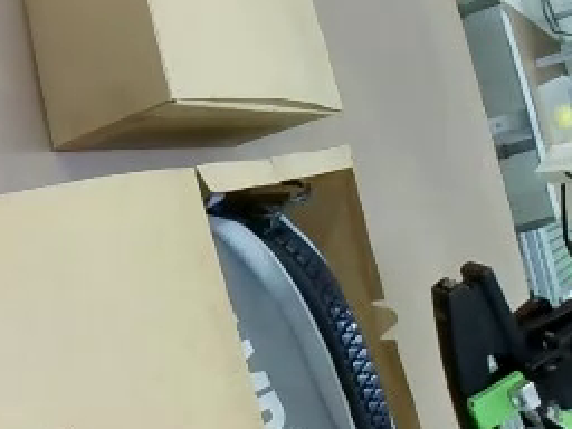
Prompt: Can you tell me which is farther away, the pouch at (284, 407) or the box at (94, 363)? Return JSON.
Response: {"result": "pouch"}

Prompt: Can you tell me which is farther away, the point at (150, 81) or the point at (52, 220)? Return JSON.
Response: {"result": "point at (150, 81)"}

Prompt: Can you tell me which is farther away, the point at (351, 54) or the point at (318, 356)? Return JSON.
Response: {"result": "point at (351, 54)"}

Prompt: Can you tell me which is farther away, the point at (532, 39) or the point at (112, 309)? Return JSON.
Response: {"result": "point at (532, 39)"}

